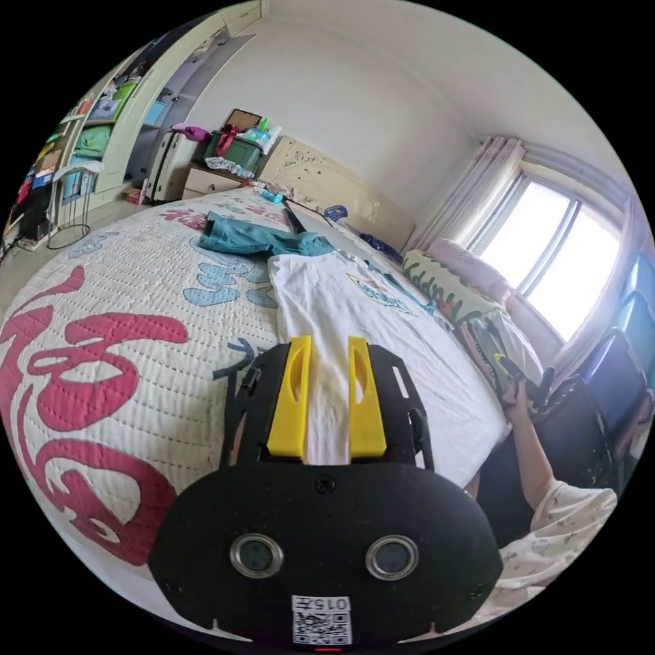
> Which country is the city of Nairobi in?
Kenya.
> Which of these is closer to the viewer: the spot @ (443, 290) or the shirt @ (354, 321)?
The shirt.
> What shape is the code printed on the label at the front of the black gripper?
Square.
> In this picture, how far from the camera is pixel (221, 223)?
23.6 inches.
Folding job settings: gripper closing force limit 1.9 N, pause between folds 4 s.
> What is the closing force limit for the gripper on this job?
The gripper's closing force limit is 1.9 N.
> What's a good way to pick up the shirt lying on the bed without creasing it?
Lift it gently by both shoulders.
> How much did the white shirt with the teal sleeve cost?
I can't tell its price from the photo.
